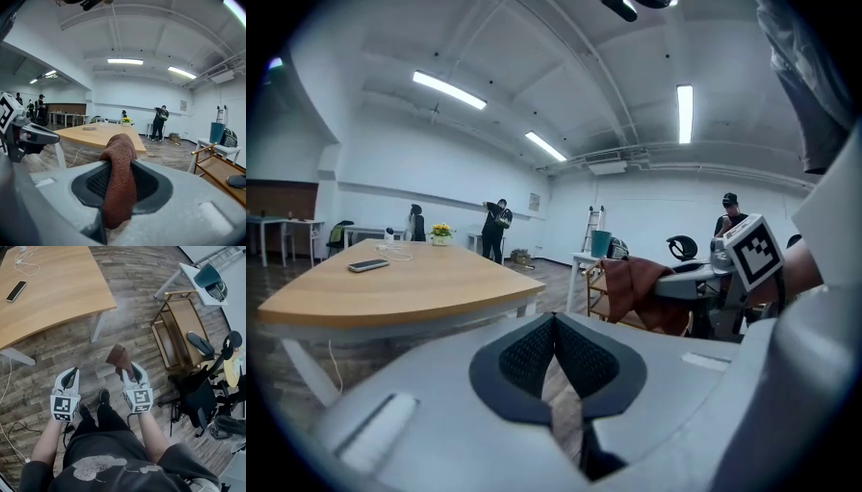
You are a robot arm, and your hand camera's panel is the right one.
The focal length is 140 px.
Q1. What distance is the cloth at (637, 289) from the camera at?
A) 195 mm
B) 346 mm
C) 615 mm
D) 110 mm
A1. A

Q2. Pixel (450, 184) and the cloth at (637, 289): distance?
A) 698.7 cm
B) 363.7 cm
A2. B

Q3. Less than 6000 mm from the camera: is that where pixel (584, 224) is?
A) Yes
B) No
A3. A

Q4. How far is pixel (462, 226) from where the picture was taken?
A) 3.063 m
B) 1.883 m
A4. A

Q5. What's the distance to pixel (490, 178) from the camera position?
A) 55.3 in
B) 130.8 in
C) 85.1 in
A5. B

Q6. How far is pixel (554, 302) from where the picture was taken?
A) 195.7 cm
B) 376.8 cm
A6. A

